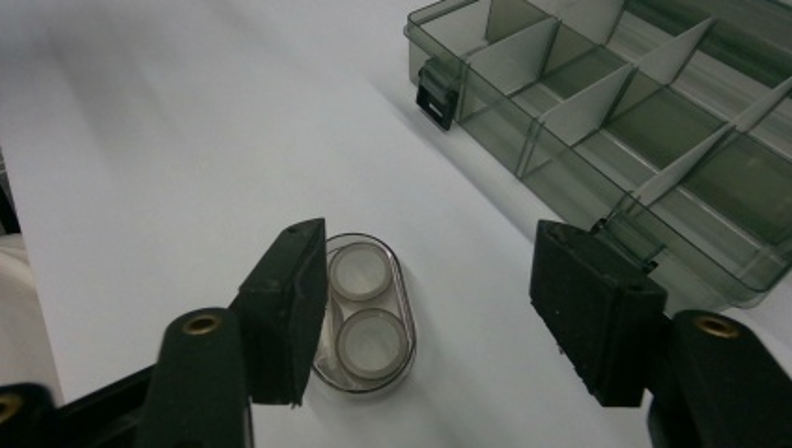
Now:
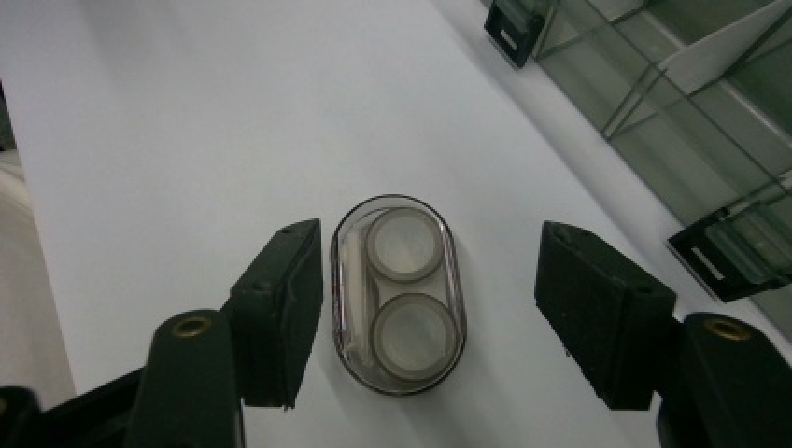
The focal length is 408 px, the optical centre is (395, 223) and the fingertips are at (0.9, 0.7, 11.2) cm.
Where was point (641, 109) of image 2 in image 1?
[537, 154]
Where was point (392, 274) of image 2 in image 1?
[351, 295]
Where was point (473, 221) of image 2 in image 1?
[417, 251]
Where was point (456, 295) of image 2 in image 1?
[405, 307]
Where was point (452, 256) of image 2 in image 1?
[400, 277]
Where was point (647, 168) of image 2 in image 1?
[552, 199]
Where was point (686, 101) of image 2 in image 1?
[570, 151]
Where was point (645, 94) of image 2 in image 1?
[535, 142]
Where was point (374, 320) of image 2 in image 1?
[339, 332]
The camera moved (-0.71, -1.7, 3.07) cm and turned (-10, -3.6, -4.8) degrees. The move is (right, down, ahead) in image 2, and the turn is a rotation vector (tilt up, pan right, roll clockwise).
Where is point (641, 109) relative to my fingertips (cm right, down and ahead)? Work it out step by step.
In image 1: (537, 154)
Lens distortion: small
Without the rotation = (537, 154) rotated by (10, 3.6, 4.8) degrees = (582, 89)
Parallax in x = 582 − 641 = -59 px
Pixels from centre = 582 − 395 = 187 px
Depth = (focal length × move right − pixels from centre × move ahead) / parallax = (408 × (-0.71) − 187 × 3.07) / (-59) = (-289.68 − 574.09) / (-59) = -863.77 / (-59) = 14.6 cm
Right of the camera = (x − centre x) × depth / focal length = (641 − 395) × 14.6 / 408 = 8.8 cm
Down from the camera = (y − centre y) × depth / focal length = (109 − 223) × 14.6 / 408 = -4.1 cm
Offset = (right, down, depth) − fingertips = (8.8, -4.1, 14.6) − (0.9, 0.7, 11.2) = (7.9, -4.8, 3.4) cm
Is that point where the fingertips would close? no
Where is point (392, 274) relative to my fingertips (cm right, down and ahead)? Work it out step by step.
In image 1: (351, 295)
Lens distortion: small
Without the rotation = (351, 295) rotated by (10, 3.6, 4.8) degrees = (374, 220)
Parallax in y = 220 − 274 = -54 px
Pixels from centre = 220 − 223 = -3 px
Depth = (focal length × move down − pixels from centre × move ahead) / parallax = (408 × (-1.7) − (-3) × 3.07) / (-54) = (-693.6 − (-9.21)) / (-54) = -684.39 / (-54) = 12.7 cm
Right of the camera = (x − centre x) × depth / focal length = (392 − 395) × 12.7 / 408 = -0.1 cm
Down from the camera = (y − centre y) × depth / focal length = (274 − 223) × 12.7 / 408 = 1.6 cm
Offset = (right, down, depth) − fingertips = (-0.1, 1.6, 12.7) − (0.9, 0.7, 11.2) = (-1.0, 0.9, 1.5) cm
Is that point where the fingertips would close? maybe
